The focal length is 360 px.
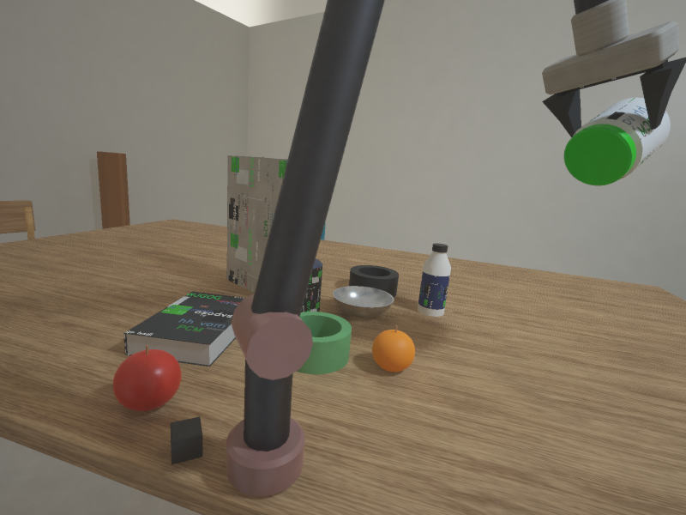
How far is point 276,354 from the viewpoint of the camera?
0.276 metres

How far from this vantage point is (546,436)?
1.328ft

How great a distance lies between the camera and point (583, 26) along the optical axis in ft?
1.322

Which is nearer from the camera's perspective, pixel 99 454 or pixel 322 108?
pixel 322 108

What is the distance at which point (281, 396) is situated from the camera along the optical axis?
0.978 feet

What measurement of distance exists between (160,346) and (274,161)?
0.372 metres

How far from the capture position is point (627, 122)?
41.6 centimetres

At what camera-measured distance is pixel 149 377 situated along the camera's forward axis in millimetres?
370

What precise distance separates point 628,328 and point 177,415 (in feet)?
2.825

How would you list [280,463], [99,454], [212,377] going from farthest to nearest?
1. [212,377]
2. [99,454]
3. [280,463]

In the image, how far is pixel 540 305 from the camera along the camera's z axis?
85.5cm

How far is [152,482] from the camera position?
0.322m

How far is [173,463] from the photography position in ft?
1.065

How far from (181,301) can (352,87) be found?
0.490 metres

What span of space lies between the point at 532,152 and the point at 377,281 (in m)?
2.268

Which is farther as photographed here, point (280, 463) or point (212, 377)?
point (212, 377)

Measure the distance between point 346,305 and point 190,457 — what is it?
37.7cm

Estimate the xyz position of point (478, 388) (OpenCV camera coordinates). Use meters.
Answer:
(0.184, 0.178, 0.488)

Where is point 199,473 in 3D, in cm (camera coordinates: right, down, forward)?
(-12.8, 19.2, 31.9)

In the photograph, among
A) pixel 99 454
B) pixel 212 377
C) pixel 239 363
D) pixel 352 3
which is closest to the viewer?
pixel 352 3

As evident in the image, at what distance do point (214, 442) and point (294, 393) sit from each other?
0.111m

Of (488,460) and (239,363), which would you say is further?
(239,363)

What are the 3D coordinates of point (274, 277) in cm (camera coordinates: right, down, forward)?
(-5.2, 1.5, 27.5)
